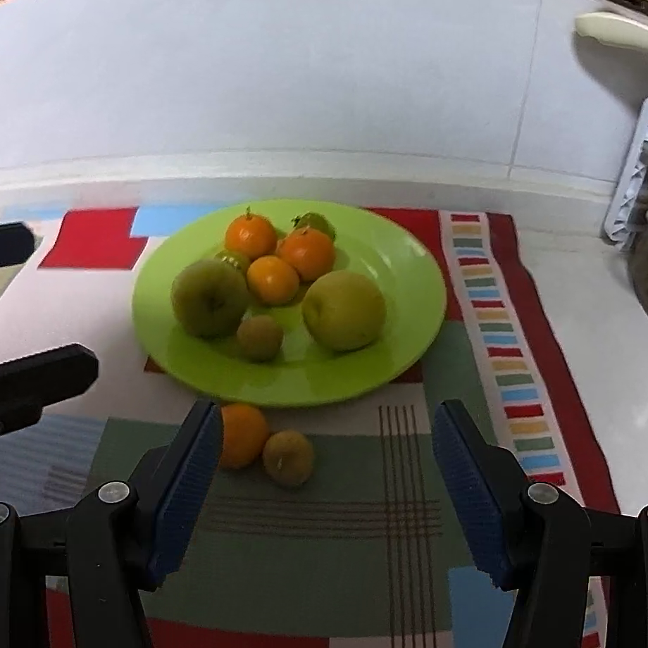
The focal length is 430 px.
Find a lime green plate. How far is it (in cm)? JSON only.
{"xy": [307, 376], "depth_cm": 24.6}
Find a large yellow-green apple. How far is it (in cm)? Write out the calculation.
Location: (342, 306)
Opposite edges: (307, 329), (380, 292)
Span in pixels = √((380 − 307)² + (329 − 292)²) = 82 px
Actual span ≈ 4.8 cm
Depth = focal length × actual span / span in pixels = 430 × 4.8 / 82 = 25.2 cm
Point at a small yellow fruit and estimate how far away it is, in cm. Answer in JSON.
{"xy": [287, 452], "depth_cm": 19.7}
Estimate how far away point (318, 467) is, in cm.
21.5
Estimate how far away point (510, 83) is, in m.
0.333
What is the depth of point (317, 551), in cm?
17.8
